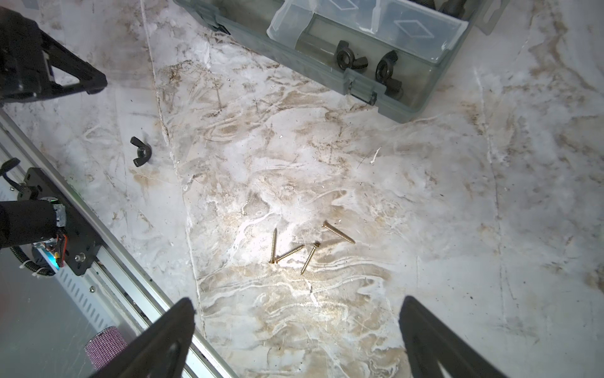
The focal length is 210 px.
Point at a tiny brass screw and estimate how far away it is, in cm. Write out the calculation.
Location: (317, 243)
Opposite edges: (300, 272), (318, 242)
Span in the image = √((318 − 300)² + (272 − 242)²) = 35 px
Actual span ≈ 4.0 cm
Depth = focal length × actual span / span in the image = 210 × 4.0 / 35 = 24.0 cm
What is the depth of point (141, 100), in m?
0.315
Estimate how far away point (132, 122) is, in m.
0.320
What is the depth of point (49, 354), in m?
0.365
